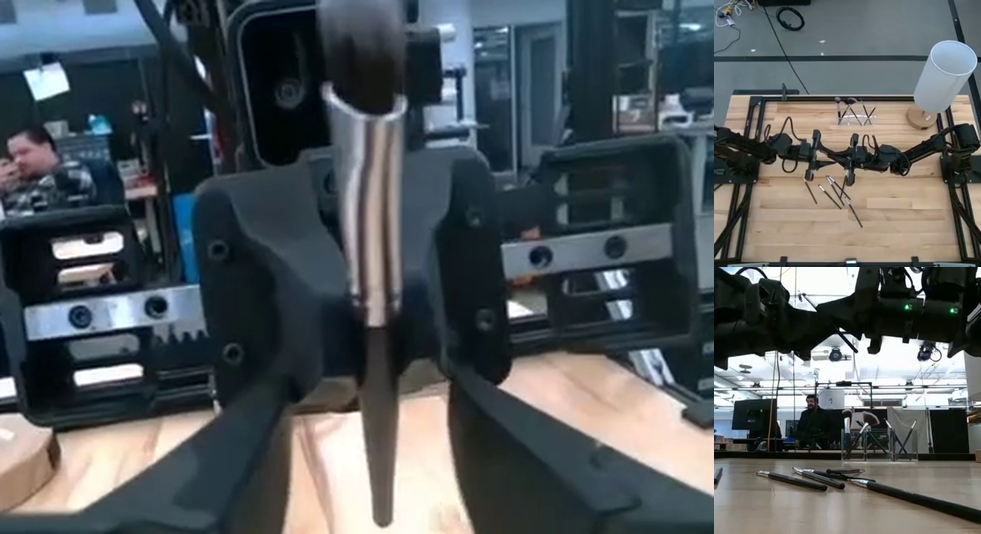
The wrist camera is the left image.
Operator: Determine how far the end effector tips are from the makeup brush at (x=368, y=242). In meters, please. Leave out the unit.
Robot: 0.036
